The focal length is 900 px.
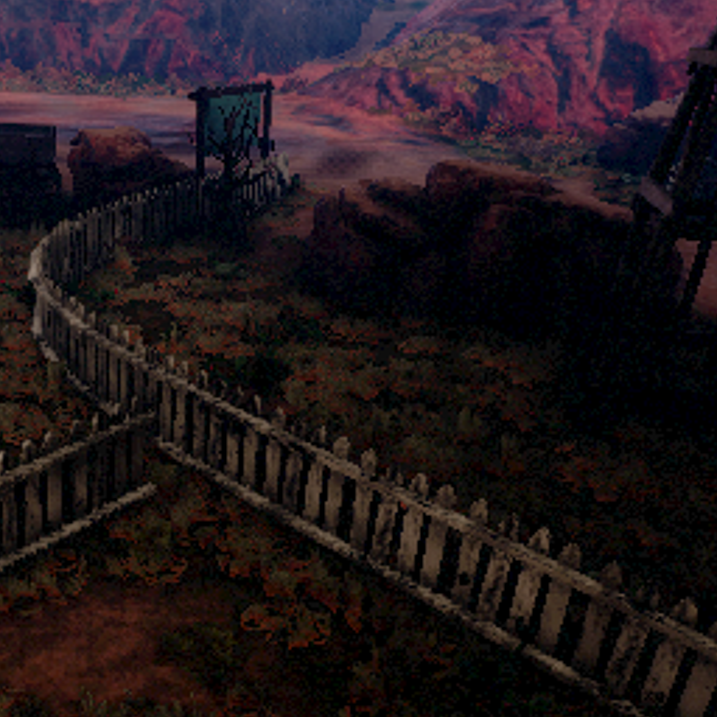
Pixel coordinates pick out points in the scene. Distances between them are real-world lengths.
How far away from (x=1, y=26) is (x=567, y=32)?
80.6 ft

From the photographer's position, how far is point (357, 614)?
22.3 feet

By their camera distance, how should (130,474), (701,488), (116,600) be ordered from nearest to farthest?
(116,600)
(130,474)
(701,488)

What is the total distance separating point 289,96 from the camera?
39516mm

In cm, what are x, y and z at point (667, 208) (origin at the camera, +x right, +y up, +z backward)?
(311, 146, -1034)

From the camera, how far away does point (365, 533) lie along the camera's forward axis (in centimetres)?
729

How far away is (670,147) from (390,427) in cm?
448

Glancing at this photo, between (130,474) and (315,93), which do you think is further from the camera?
(315,93)

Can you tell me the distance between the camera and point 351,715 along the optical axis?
19.0 feet

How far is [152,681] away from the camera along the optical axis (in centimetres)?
570

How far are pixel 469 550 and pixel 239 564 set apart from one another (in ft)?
6.00

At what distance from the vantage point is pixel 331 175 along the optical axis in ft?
80.8

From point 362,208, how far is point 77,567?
8.27m

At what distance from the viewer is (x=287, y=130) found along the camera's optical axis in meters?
32.1

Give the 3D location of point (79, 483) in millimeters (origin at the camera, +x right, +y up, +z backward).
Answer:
(-2330, -1038, -7124)

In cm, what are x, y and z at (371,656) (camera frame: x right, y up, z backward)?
(8, -219, -639)

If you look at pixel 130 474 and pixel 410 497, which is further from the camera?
pixel 130 474

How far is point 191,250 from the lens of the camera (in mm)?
15786

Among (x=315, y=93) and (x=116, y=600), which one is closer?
(x=116, y=600)

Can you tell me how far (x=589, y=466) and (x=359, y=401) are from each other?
8.57ft

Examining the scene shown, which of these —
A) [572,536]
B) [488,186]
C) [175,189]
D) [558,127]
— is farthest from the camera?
[558,127]

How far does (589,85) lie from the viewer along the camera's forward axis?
36227 mm

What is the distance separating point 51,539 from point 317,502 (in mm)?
2249
